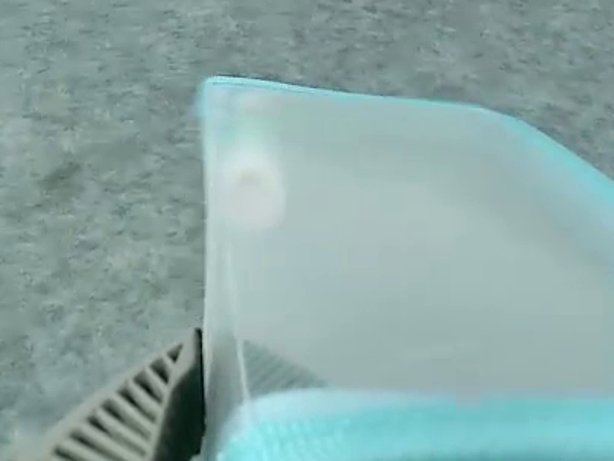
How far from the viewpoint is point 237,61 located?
30.3cm

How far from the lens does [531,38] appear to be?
13.12 inches

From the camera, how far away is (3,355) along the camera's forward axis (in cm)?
21.2

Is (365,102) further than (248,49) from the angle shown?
No

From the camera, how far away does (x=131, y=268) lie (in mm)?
235

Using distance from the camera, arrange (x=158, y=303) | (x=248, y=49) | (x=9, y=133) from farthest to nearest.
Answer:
1. (x=248, y=49)
2. (x=9, y=133)
3. (x=158, y=303)

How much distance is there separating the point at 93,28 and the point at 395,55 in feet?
0.45

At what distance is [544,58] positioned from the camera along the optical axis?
32.5 cm

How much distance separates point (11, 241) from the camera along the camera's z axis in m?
0.24

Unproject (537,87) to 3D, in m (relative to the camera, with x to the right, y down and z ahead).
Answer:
(0.103, -0.064, 0.313)

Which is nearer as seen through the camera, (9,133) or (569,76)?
(9,133)

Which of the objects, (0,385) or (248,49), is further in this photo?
(248,49)

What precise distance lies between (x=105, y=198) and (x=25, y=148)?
41mm

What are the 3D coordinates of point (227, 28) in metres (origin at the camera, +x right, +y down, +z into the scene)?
(-0.037, -0.093, 0.316)

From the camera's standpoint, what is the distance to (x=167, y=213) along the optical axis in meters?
0.25

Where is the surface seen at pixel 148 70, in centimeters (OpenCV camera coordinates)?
(-6.8, -6.9, 29.5)

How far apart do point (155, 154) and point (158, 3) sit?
94 millimetres

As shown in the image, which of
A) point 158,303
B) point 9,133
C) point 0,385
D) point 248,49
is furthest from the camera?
point 248,49

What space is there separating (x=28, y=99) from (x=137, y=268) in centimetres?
9.6

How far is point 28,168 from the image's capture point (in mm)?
257

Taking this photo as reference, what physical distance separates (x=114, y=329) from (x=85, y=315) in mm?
11

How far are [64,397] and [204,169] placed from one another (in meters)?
0.10

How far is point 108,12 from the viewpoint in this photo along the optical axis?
314mm
